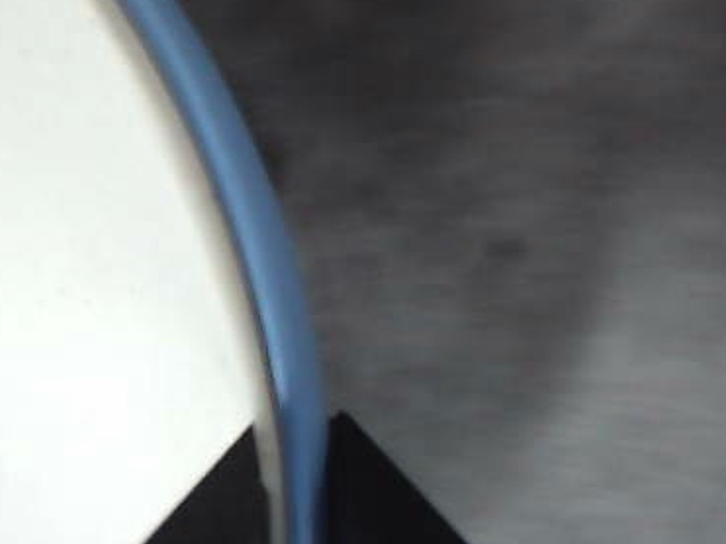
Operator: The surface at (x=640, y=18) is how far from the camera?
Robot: approx. 145 mm
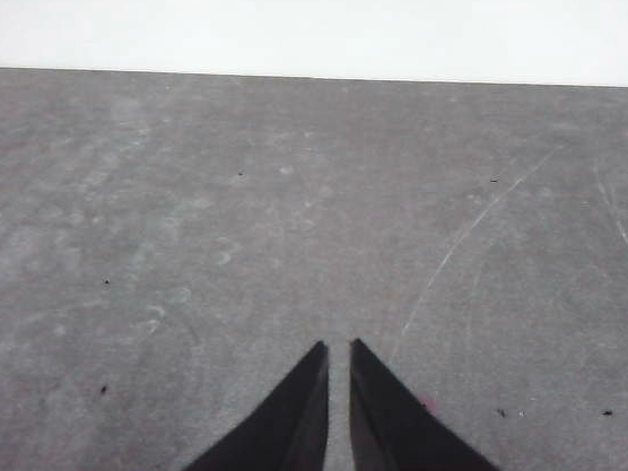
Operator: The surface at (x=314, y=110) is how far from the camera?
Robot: approx. 596 mm
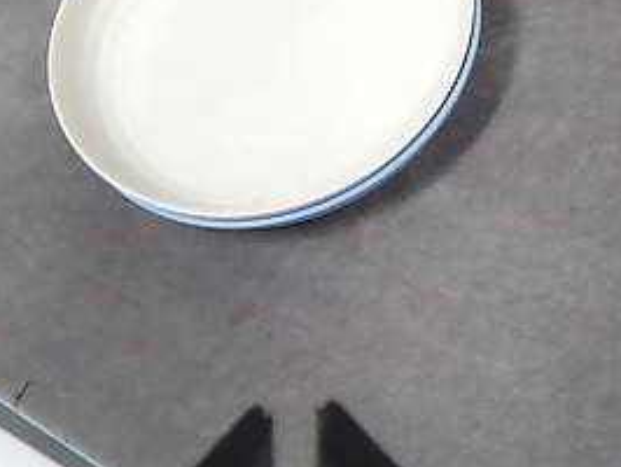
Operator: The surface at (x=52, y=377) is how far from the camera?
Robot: approx. 464 mm
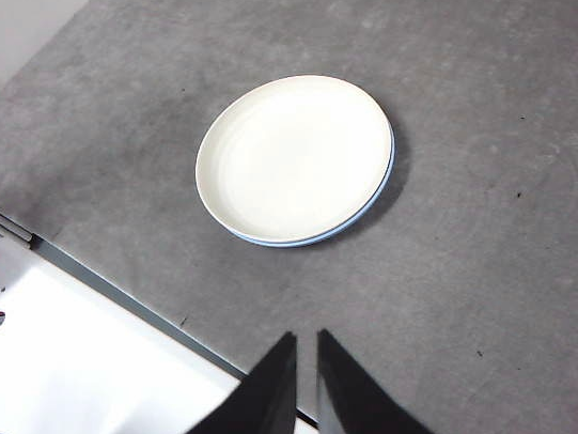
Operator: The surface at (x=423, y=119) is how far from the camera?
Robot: approx. 496 mm
